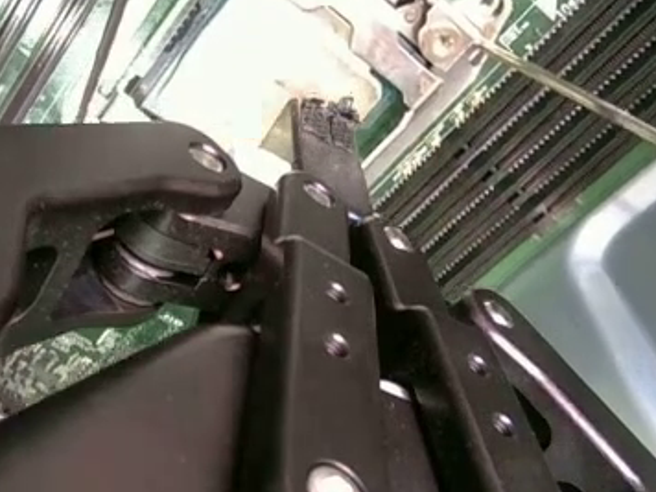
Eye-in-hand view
Euclidean distance the cpu near column 253, row 48 to the spot at pixel column 500, row 212 - 0.081 metres
more distant: the cpu near column 253, row 48 or the spot at pixel column 214, row 188 - The cpu near column 253, row 48
range to the spot at pixel column 441, row 207 - 0.201 metres
the spot at pixel column 17, row 417 or the spot at pixel column 500, row 212 in front - The spot at pixel column 17, row 417
the spot at pixel column 465, row 212 z distance from camera - 0.202 metres
which farther the spot at pixel column 362, row 404 or the spot at pixel column 393, row 293 - The spot at pixel column 393, row 293
Euclidean distance the spot at pixel column 465, row 212 to the spot at pixel column 393, row 293 - 0.092 metres
